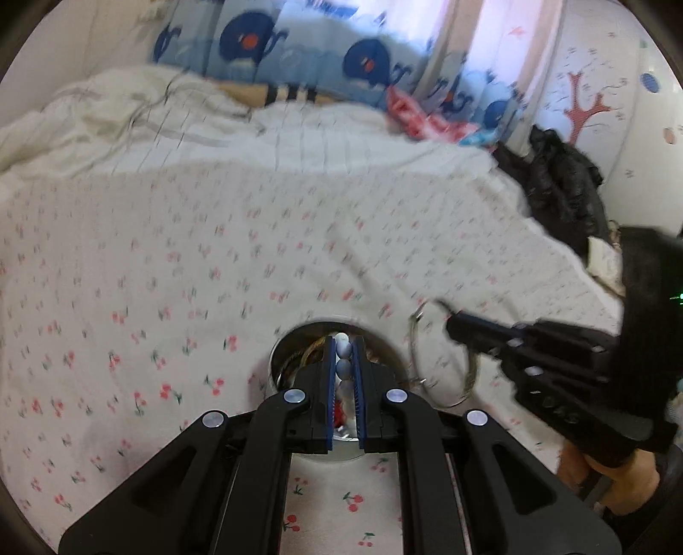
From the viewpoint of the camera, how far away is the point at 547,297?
37.7 centimetres

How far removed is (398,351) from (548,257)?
582 mm

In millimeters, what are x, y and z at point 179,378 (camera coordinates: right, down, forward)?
(-119, 74, 159)

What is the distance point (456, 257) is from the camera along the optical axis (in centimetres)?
37.7

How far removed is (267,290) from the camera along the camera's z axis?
9.90 inches

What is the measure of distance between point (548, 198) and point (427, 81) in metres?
0.64

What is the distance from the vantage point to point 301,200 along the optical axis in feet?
1.27

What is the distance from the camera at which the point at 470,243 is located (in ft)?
1.38

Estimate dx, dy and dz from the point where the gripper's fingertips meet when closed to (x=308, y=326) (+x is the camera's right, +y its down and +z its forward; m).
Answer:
(-0.022, 0.000, 0.057)

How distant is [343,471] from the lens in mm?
144

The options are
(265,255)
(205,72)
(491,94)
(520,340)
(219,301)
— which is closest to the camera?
(520,340)

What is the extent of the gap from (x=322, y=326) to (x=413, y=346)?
0.11 m

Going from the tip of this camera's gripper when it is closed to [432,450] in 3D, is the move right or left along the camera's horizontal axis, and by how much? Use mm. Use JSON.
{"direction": "right", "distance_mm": 24}

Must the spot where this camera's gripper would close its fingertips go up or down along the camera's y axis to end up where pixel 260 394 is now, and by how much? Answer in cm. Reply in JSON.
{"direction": "down", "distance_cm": 5.0}

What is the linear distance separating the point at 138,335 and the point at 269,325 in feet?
0.39

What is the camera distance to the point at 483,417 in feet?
0.21

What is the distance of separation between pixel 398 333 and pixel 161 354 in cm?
21.7

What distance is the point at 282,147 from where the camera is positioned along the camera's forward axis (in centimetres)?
50.4

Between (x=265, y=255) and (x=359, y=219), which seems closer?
(x=265, y=255)

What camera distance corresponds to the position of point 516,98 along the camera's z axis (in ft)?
2.99

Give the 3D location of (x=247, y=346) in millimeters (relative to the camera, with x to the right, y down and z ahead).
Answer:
(-75, 55, 201)

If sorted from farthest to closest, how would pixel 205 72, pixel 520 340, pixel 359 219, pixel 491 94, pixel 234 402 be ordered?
1. pixel 491 94
2. pixel 205 72
3. pixel 359 219
4. pixel 234 402
5. pixel 520 340

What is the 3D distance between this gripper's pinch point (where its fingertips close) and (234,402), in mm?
97

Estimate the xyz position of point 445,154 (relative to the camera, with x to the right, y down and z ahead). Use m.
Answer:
(0.334, -0.389, 0.715)

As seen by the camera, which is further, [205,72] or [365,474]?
[205,72]

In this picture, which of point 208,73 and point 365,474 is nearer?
point 365,474

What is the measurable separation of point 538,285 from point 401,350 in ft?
1.17
